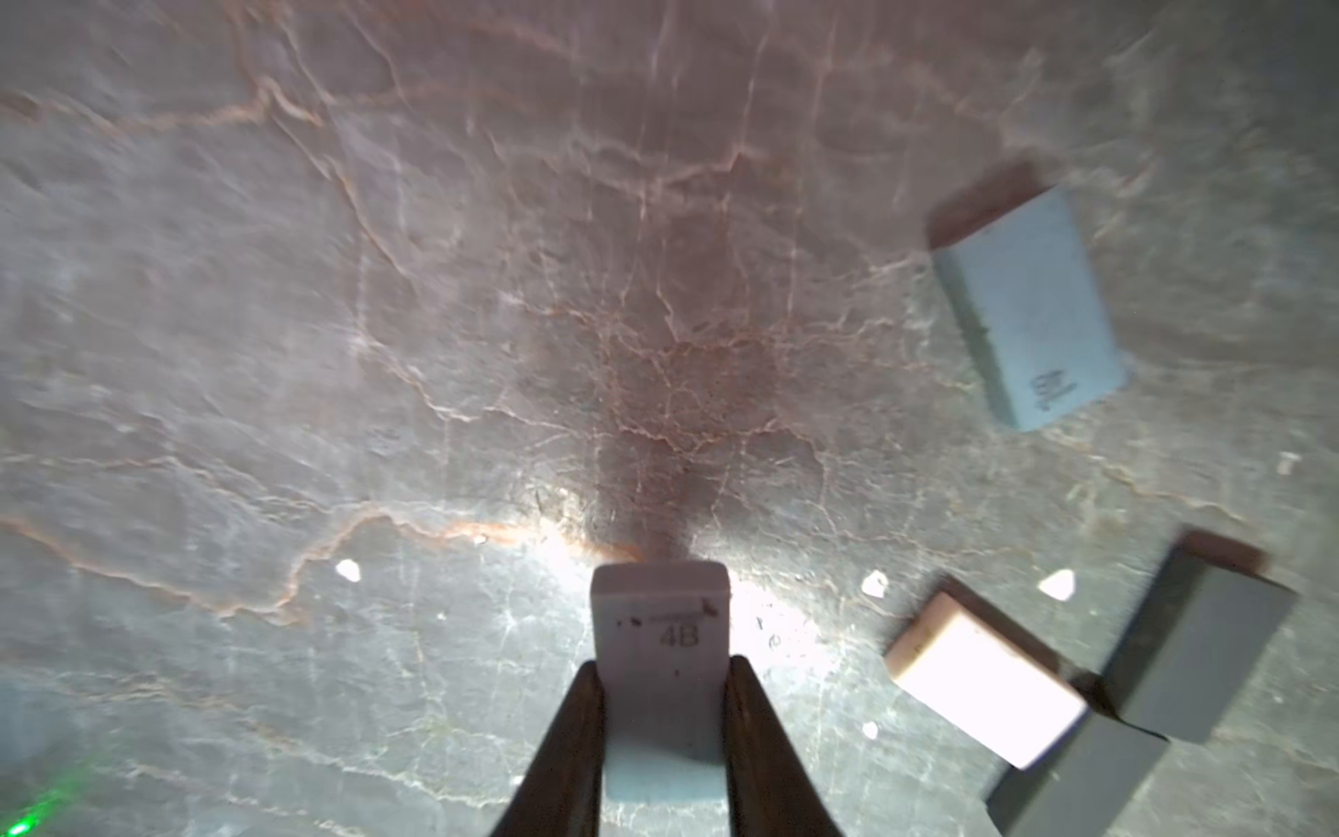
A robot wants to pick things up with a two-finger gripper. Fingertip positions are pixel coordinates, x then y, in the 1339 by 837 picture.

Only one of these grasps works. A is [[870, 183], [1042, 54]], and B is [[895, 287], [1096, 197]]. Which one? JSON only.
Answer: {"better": "B", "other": "misses"}

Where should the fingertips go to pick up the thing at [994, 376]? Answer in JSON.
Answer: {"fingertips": [[923, 366], [1121, 258]]}

